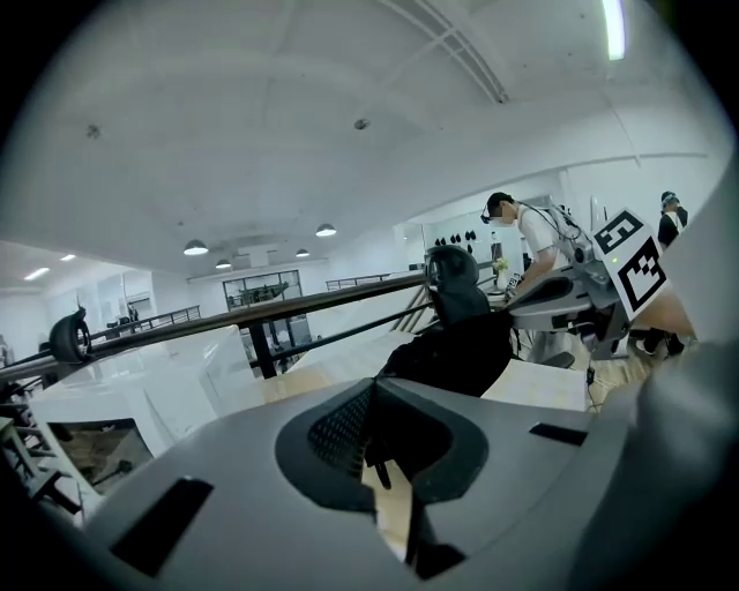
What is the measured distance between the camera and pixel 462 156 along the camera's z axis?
7.068 ft

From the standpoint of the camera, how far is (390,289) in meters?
1.01

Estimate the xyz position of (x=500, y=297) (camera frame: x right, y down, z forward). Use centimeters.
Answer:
(104.5, 2.3, 122.6)

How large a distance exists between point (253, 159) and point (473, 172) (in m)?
3.56

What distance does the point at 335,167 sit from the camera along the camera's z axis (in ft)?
9.95

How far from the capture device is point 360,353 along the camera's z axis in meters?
0.71

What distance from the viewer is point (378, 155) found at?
2899 mm

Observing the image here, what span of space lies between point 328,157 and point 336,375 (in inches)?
141.21

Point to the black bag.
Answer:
[456, 353]

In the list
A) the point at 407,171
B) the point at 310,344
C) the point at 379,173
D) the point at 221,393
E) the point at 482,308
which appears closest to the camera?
the point at 221,393

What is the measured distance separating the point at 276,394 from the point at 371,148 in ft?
12.34

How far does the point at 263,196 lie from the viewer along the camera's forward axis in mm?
3223

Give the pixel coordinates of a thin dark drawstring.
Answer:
[378,466]

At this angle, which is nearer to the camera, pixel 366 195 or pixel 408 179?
pixel 408 179

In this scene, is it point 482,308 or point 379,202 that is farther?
point 379,202

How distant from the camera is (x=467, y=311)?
58.0cm

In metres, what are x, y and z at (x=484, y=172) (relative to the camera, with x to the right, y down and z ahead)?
(1.678, -1.814, 2.011)

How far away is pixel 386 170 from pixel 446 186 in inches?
58.01

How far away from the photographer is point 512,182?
6.027ft
